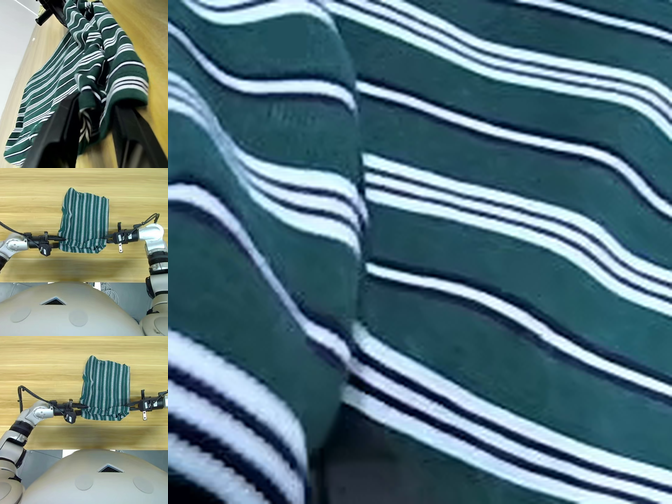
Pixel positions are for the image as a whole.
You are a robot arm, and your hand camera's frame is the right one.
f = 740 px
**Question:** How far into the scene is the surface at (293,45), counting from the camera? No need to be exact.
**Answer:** 14 cm.

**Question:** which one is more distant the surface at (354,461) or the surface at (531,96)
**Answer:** The surface at (531,96).

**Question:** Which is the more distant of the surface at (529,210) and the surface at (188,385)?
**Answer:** The surface at (529,210).

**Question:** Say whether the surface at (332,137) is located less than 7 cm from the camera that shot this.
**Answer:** No.

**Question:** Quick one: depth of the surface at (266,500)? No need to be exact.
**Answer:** 7 cm.

